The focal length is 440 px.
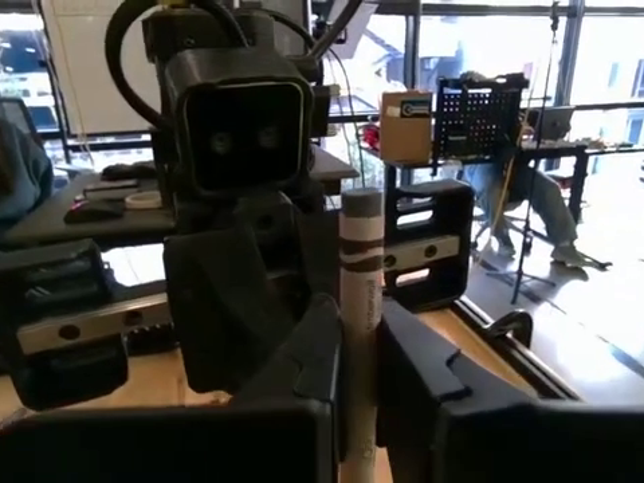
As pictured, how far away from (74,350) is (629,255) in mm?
3560

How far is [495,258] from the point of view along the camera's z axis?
2936 millimetres

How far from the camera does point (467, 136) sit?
2.21 m

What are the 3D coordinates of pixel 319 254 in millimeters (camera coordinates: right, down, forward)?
(-1, 4, 148)

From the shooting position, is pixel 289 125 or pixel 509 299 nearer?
pixel 289 125

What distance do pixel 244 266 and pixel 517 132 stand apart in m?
2.46

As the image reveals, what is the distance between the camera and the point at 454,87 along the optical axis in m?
2.10

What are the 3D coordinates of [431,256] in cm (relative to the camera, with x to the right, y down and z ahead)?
(4.8, 0.7, 19.0)

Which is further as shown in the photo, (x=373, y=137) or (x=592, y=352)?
(x=373, y=137)

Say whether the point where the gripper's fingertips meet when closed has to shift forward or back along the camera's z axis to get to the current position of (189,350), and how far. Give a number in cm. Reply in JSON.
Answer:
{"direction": "forward", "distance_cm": 3.5}

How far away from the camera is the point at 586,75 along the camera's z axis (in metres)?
3.91

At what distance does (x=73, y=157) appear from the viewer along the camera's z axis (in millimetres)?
2810

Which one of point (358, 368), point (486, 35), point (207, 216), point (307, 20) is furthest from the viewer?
point (486, 35)

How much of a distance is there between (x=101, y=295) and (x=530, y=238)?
131.77 inches

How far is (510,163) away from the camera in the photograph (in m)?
2.35

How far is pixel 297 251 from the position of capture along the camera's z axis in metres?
0.16

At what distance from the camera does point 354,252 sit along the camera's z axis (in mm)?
84

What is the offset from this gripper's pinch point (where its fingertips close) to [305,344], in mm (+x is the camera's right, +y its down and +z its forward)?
(-14, 0, -31)

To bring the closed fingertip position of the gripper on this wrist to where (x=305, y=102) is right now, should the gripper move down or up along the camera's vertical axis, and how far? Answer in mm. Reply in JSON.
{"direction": "up", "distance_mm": 70}

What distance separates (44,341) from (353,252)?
0.384 feet

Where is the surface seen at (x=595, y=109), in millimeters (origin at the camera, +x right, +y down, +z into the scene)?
(2569, -1243, 4056)

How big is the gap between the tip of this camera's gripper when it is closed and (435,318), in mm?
594

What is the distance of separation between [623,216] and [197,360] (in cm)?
435.9

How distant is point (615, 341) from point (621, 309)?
36.0 centimetres

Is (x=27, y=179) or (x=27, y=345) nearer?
(x=27, y=345)

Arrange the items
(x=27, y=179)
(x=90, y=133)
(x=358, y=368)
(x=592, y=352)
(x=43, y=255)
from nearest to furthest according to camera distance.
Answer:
(x=358, y=368) → (x=43, y=255) → (x=27, y=179) → (x=592, y=352) → (x=90, y=133)

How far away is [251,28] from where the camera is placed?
0.644 feet
